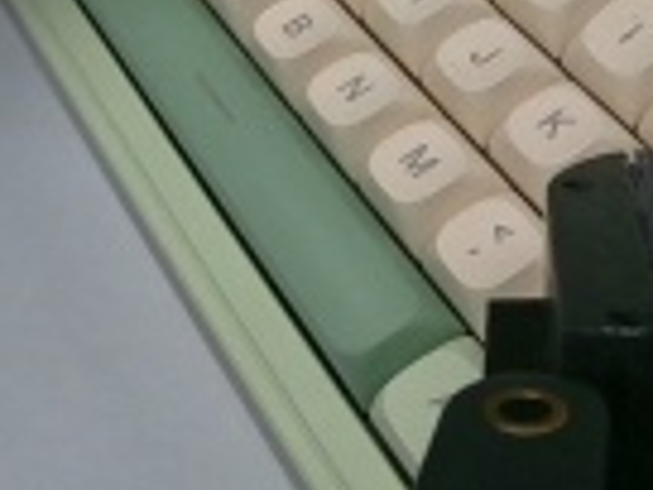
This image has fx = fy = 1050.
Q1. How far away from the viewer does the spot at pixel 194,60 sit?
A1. ~7.2 inches

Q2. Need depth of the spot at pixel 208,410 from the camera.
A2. ~7.1 inches

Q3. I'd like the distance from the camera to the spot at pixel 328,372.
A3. ~6.0 inches

